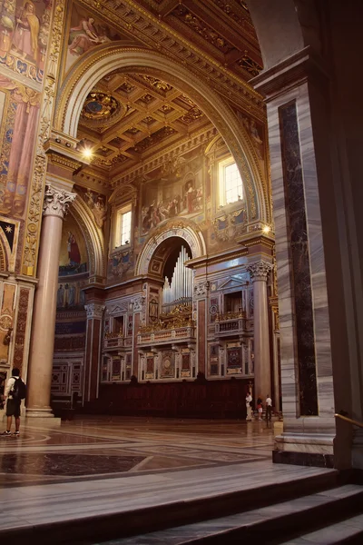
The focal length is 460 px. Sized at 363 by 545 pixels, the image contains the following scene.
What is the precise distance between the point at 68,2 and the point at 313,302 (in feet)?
40.6

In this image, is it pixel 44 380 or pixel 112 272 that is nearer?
pixel 44 380

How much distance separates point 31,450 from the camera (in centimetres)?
504

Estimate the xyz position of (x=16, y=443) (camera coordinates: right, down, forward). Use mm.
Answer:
(-2061, 2141, 5805)

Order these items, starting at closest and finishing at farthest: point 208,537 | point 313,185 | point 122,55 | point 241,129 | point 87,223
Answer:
1. point 208,537
2. point 313,185
3. point 122,55
4. point 241,129
5. point 87,223

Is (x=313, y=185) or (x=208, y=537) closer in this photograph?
(x=208, y=537)

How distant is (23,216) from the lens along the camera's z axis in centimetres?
1086

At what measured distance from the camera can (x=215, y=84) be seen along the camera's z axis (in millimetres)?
16844

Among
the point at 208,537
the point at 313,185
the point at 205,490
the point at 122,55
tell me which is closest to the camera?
the point at 208,537

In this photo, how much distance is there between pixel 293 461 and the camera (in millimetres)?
4129

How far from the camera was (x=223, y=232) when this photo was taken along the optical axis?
1903cm

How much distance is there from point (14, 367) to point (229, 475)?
7.68 m

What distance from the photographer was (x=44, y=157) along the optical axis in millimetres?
11594

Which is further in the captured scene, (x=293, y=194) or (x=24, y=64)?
(x=24, y=64)

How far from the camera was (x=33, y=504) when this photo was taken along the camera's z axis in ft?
7.32

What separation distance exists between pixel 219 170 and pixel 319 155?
1544cm

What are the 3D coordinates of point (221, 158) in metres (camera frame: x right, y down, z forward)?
(1.72, -4.86, 19.80)

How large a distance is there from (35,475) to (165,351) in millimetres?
16938

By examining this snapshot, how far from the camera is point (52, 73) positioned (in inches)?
478

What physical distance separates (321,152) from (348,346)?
2.03 metres

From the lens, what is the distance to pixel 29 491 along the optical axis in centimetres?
257

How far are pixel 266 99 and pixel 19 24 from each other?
902 centimetres

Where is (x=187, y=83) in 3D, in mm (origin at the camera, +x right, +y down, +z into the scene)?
(201, -6463, 15844)
